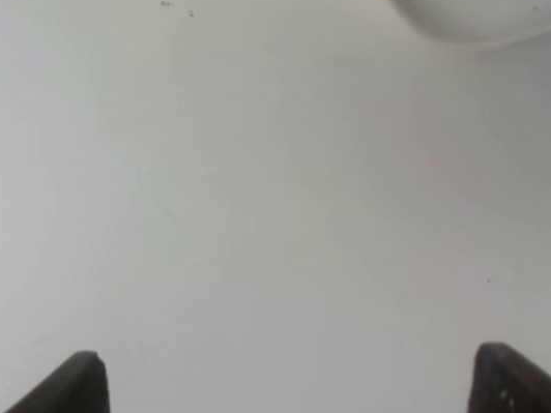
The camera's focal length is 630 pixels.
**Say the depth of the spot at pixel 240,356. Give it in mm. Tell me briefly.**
249 mm or so.

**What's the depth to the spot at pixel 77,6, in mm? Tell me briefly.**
211 mm from the camera.

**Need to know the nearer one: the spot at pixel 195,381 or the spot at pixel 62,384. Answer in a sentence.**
The spot at pixel 62,384 is in front.

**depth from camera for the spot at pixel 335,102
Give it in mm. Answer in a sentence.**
I'd say 224 mm.

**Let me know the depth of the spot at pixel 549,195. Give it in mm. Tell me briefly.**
About 236 mm.

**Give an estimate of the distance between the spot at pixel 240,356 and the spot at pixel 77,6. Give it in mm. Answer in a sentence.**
My estimate is 142 mm.

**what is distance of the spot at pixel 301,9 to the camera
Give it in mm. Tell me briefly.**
About 215 mm.

